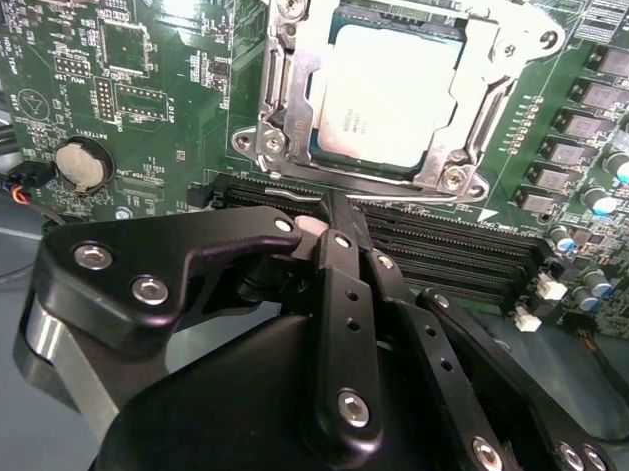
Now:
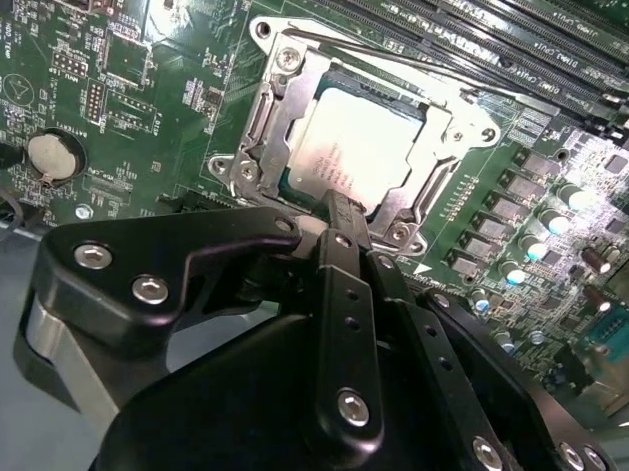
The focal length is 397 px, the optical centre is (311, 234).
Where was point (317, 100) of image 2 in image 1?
[333, 44]
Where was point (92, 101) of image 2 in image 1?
[103, 100]
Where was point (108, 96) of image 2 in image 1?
[117, 91]
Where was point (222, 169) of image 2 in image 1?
[247, 144]
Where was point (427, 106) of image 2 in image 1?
[465, 21]
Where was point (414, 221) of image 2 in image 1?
[469, 162]
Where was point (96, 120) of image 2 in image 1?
[112, 119]
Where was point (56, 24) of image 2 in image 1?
[49, 26]
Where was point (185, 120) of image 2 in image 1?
[198, 100]
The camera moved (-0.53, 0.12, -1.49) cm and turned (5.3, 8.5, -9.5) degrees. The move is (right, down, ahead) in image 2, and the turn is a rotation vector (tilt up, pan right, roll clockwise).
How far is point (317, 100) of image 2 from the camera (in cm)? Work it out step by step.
Same point in image 1: (333, 44)
Lens distortion: small
Without the rotation = (333, 44) rotated by (-5.3, -8.5, 9.5) degrees = (301, 89)
Disparity in x = 301 − 317 = -16 px
Pixels from centre = 301 − 311 = -10 px
Depth = (focal length × move right − pixels from centre × move ahead) ÷ disparity = (397 × (-0.53) − (-10) × (-1.49)) ÷ (-16) = (-210.41 − 14.9) ÷ (-16) = -225.31 ÷ (-16) = 14.1 cm
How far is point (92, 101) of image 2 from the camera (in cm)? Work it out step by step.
Same point in image 1: (103, 100)
Lens distortion: small
Without the rotation = (103, 100) rotated by (-5.3, -8.5, 9.5) degrees = (54, 91)
Disparity in x = 54 − 92 = -38 px
Pixels from centre = 54 − 311 = -257 px
Depth = (focal length × move right − pixels from centre × move ahead) ÷ disparity = (397 × (-0.53) − (-257) × (-1.49)) ÷ (-38) = (-210.41 − 382.93) ÷ (-38) = -593.34 ÷ (-38) = 15.6 cm
